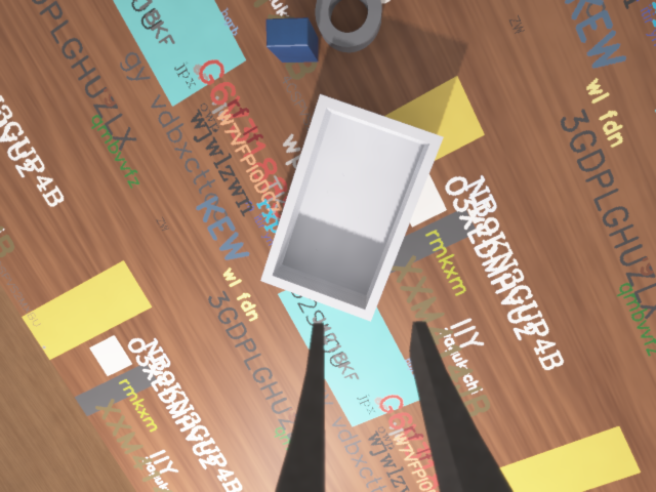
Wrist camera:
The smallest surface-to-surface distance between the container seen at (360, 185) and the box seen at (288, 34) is 0.034 m.
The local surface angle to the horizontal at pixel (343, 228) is 0 degrees.
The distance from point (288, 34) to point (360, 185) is 0.134 m.
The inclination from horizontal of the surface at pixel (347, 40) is 1 degree.
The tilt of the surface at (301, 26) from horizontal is 2 degrees.
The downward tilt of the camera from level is 76 degrees.
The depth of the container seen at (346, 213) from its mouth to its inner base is 0.039 m.
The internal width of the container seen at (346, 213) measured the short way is 0.085 m.
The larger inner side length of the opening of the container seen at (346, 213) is 0.145 m.
